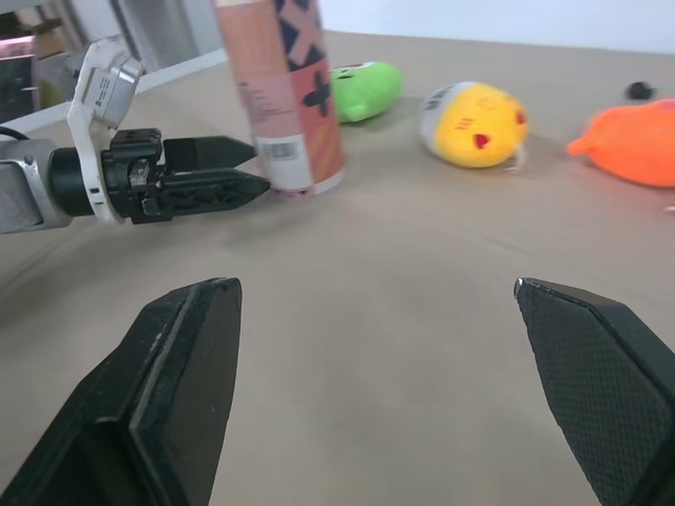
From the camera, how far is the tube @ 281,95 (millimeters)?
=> 274 mm
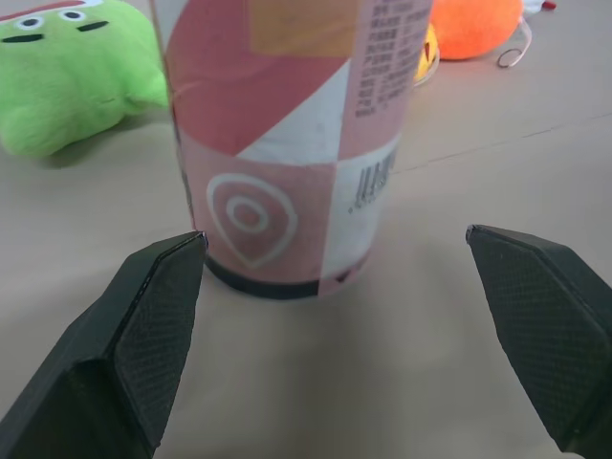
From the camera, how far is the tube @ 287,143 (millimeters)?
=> 83 mm
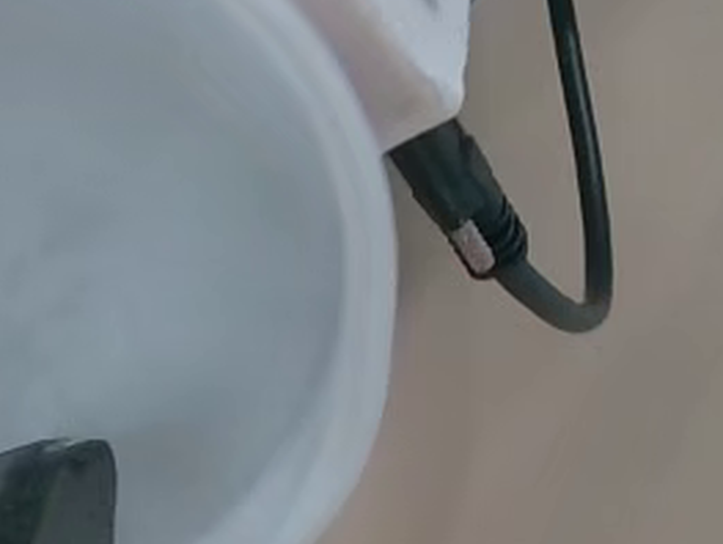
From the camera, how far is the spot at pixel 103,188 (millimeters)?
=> 103 mm
